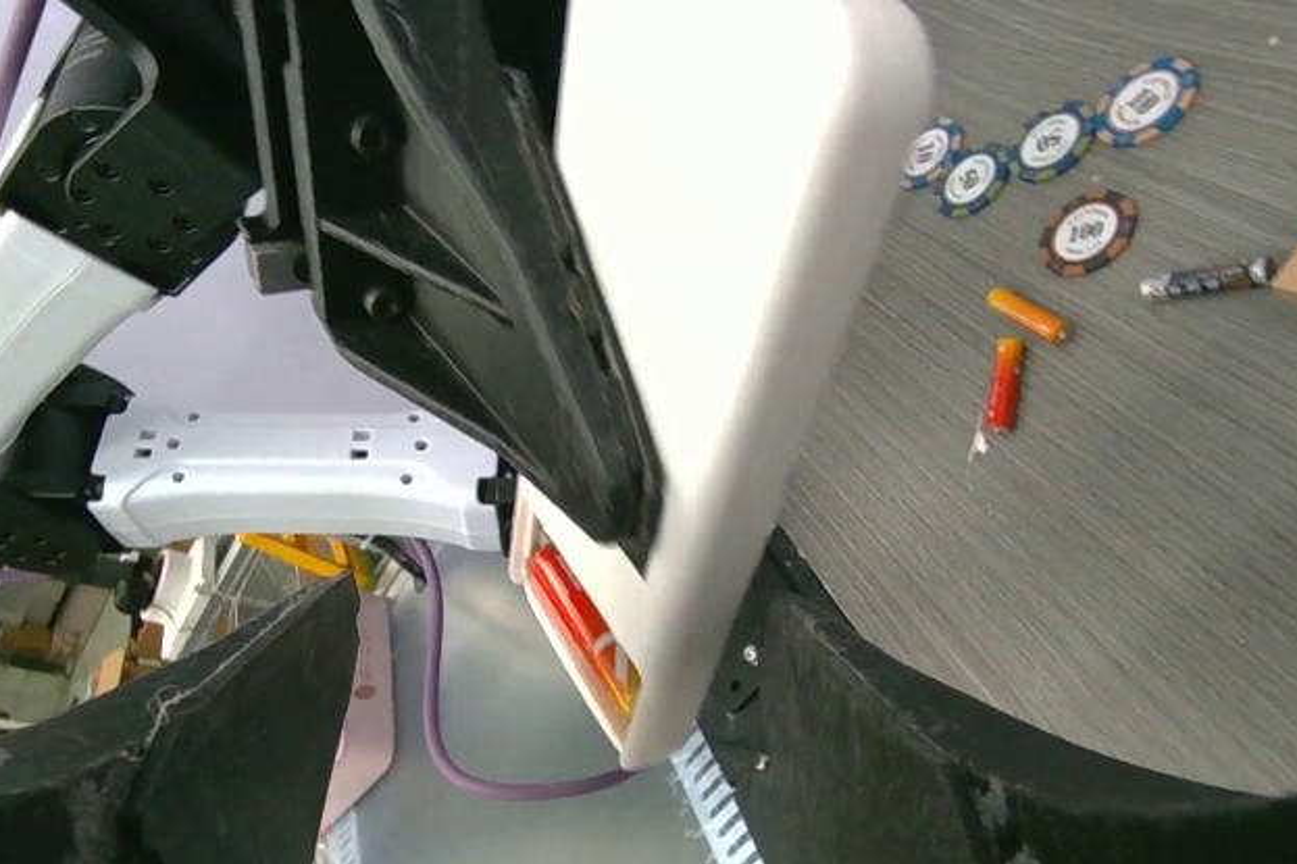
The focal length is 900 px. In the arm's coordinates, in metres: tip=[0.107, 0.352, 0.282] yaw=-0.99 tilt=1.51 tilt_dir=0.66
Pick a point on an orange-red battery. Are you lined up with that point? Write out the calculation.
Orange-red battery: pixel (556, 583)
Spot straight below the gripper: (605, 623)
Gap right in the picture ≈ -0.022 m
Gap up in the picture ≈ 0.019 m
Picture right, in the arm's axes = (cos(yaw), sin(yaw)) = (cos(-0.99), sin(-0.99)) = (0.549, -0.836)
Picture up, in the arm's axes = (-sin(yaw), cos(yaw)) = (0.836, 0.549)
Move = gap right × picture right + gap up × picture up = -0.022 × (0.549, -0.836) + 0.019 × (0.836, 0.549) = (0.004, 0.029) m
Target = tip + move = (0.107, 0.352) + (0.004, 0.029) = (0.111, 0.381) m
Length of the move = √(0.004² + 0.029²) = 0.029 m
Lined up (within 0.02 m)? 0.029 ≥ 0.02, so no
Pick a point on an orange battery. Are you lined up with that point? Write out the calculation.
Orange battery: pixel (1016, 307)
Spot straight below the gripper: (605, 623)
Gap right in the picture ≈ 0.004 m
Gap up in the picture ≈ 0.225 m
Picture right, in the arm's axes = (cos(yaw), sin(yaw)) = (cos(-0.99), sin(-0.99)) = (0.549, -0.836)
Picture up, in the arm's axes = (-sin(yaw), cos(yaw)) = (0.836, 0.549)
Move = gap right × picture right + gap up × picture up = 0.004 × (0.549, -0.836) + 0.225 × (0.836, 0.549) = (0.190, 0.120) m
Target = tip + move = (0.107, 0.352) + (0.190, 0.120) = (0.297, 0.472) m
Length of the move = √(0.190² + 0.120²) = 0.225 m
Lined up (within 0.02 m)? 0.225 ≥ 0.02, so no
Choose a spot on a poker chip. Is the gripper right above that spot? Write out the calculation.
Poker chip: pixel (1139, 113)
Spot straight below the gripper: (605, 623)
Gap right in the picture ≈ 0.078 m
Gap up in the picture ≈ 0.288 m
Picture right, in the arm's axes = (cos(yaw), sin(yaw)) = (cos(-0.99), sin(-0.99)) = (0.549, -0.836)
Picture up, in the arm's axes = (-sin(yaw), cos(yaw)) = (0.836, 0.549)
Move = gap right × picture right + gap up × picture up = 0.078 × (0.549, -0.836) + 0.288 × (0.836, 0.549) = (0.284, 0.093) m
Target = tip + move = (0.107, 0.352) + (0.284, 0.093) = (0.391, 0.445) m
Length of the move = √(0.284² + 0.093²) = 0.299 m
Lined up (within 0.02 m)? 0.299 ≥ 0.02, so no
